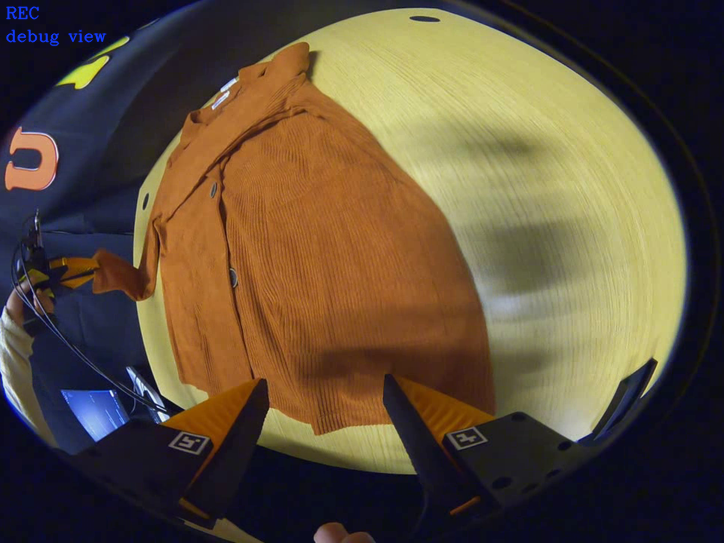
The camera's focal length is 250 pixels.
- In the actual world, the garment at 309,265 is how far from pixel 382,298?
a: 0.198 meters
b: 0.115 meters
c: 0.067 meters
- c
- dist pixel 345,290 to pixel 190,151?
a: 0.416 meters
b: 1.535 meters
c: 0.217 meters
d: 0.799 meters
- a
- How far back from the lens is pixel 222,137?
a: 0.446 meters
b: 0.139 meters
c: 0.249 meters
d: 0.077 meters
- c
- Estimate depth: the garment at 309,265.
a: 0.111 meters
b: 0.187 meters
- b
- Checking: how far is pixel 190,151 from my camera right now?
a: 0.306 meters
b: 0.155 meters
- a
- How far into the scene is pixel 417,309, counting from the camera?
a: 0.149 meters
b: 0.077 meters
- a
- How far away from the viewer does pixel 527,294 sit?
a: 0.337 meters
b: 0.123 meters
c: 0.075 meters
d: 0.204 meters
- b
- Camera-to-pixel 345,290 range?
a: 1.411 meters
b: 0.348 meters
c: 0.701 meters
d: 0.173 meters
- d
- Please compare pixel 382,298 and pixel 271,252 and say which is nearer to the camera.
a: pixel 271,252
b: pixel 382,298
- b
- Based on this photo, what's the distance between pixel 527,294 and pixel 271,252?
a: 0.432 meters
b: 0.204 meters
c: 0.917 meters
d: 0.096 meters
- b
